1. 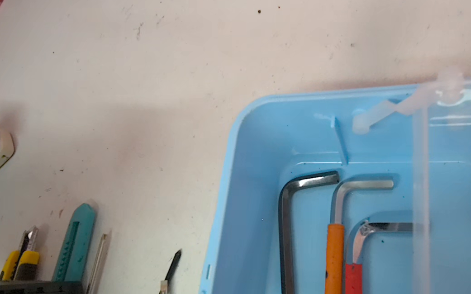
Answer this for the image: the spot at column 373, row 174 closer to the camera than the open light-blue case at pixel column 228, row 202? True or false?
false
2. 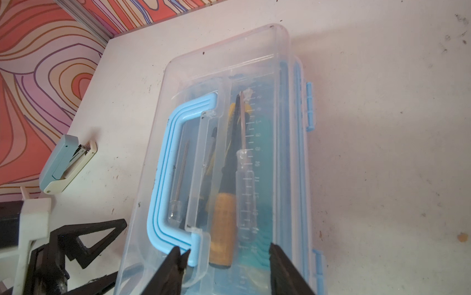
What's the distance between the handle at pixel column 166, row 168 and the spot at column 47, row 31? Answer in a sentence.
I'd say 0.700 metres.
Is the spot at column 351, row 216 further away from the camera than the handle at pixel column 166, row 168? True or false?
true
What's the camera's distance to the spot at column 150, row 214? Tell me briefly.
About 0.151 metres.
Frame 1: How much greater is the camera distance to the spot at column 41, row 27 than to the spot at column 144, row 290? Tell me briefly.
0.239 metres behind.
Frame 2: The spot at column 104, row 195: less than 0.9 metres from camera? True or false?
true
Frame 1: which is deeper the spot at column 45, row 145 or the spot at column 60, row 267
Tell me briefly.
the spot at column 45, row 145
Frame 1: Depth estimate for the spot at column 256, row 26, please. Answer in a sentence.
I'd estimate 0.308 metres.
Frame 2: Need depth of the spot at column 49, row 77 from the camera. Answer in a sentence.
It's about 0.527 metres away.
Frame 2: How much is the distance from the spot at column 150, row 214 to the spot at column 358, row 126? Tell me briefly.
Looks like 0.245 metres.
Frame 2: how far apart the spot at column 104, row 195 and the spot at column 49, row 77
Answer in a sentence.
That's roughly 0.442 metres.
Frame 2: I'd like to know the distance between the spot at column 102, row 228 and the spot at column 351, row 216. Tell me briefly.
Just about 0.327 metres.
